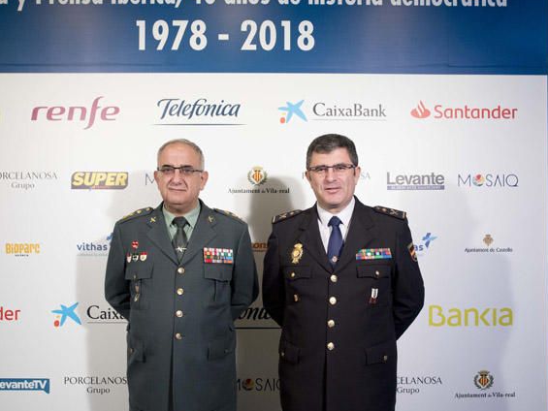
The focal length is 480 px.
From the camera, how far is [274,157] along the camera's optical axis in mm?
2695

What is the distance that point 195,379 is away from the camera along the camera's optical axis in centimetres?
198

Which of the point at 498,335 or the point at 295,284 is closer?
the point at 295,284

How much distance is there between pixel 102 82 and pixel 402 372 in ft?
7.69

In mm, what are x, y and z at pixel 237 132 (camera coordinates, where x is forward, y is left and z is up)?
(2696, 204, 408)

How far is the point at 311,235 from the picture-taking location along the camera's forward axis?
6.59 ft

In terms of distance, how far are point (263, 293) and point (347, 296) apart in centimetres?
46

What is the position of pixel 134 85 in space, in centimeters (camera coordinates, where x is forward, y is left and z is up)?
(272, 78, 67)

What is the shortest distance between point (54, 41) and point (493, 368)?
10.1ft

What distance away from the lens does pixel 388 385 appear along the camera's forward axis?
1.93 metres

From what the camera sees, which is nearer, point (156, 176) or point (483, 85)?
point (156, 176)

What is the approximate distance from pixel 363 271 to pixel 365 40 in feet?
4.76

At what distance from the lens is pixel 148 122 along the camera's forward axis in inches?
107

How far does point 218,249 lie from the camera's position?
209cm

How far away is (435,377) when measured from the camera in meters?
2.65

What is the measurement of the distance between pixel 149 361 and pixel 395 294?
107 centimetres

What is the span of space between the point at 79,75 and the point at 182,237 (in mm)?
1288

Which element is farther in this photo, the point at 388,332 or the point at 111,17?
the point at 111,17

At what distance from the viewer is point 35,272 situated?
2.73m

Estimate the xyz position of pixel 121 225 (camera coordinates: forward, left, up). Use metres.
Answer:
(2.19, 0.68, -0.09)

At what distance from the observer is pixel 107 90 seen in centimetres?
273
